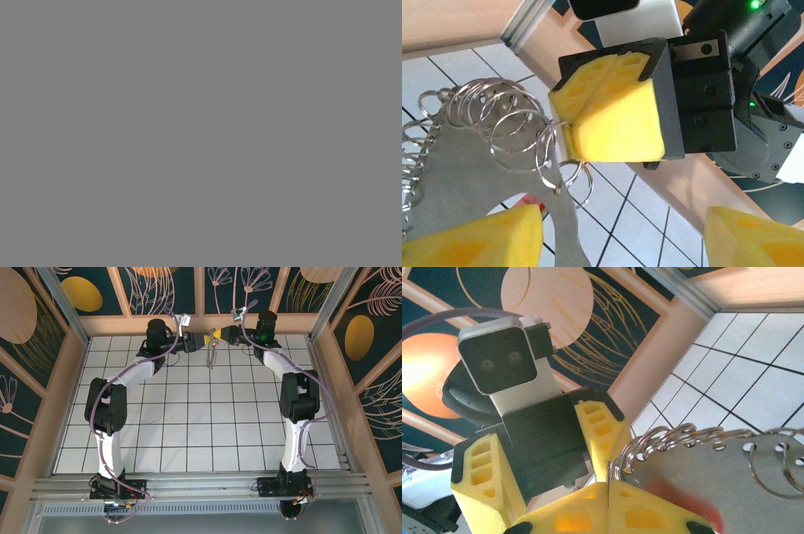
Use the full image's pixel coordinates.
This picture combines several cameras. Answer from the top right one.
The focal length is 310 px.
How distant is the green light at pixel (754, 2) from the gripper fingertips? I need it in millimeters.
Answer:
191
